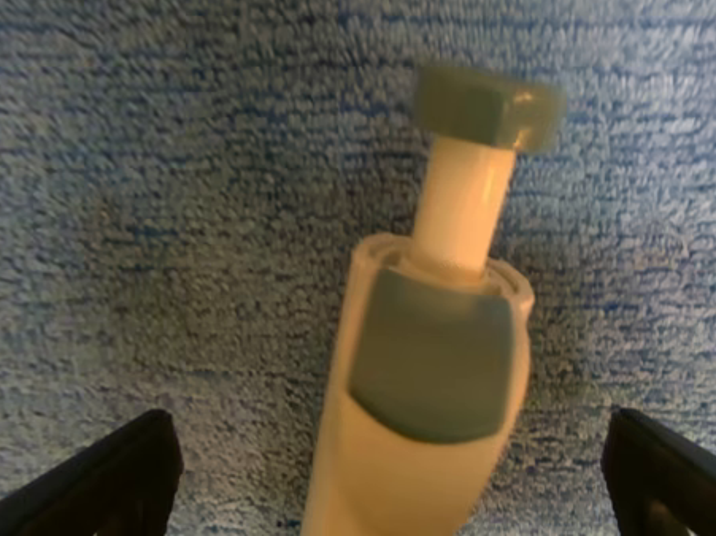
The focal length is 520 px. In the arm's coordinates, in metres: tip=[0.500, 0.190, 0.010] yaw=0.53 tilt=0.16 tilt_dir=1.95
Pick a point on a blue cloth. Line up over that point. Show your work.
Blue cloth: at (73, 203)
Spot straight below the gripper: (380, 443)
Error right in the picture ≈ -0.064 m
Error up in the picture ≈ 0.042 m
Picture right, in the arm's axes = (cos(yaw), sin(yaw)) = (cos(0.53), sin(0.53)) = (0.863, 0.506)
Picture up, in the arm's axes = (-sin(yaw), cos(yaw)) = (-0.506, 0.863)
Move = error right × picture right + error up × picture up = -0.064 × (0.863, 0.506) + 0.042 × (-0.506, 0.863) = (-0.076, 0.004) m
Goal = tip + move = (0.500, 0.190) + (-0.076, 0.004) = (0.424, 0.194) m
Length of the move = √((-0.076)² + 0.004²) = 0.076 m
Lined up before moving (within 0.02 m)? 0.076 ≥ 0.02, so no
